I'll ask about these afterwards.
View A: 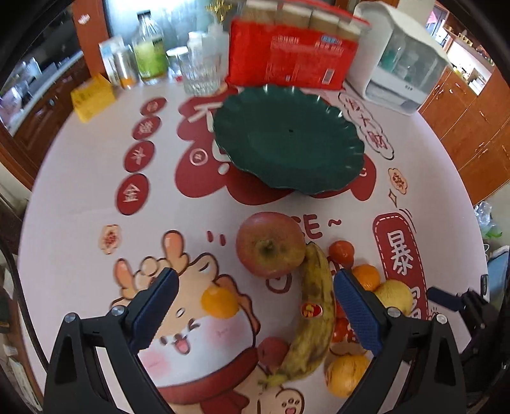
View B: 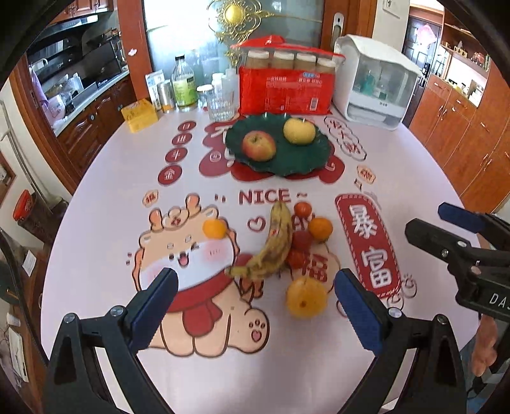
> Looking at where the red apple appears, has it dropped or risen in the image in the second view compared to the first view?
Risen
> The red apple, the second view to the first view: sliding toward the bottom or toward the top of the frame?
Toward the bottom
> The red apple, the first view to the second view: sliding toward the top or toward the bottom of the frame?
Toward the top
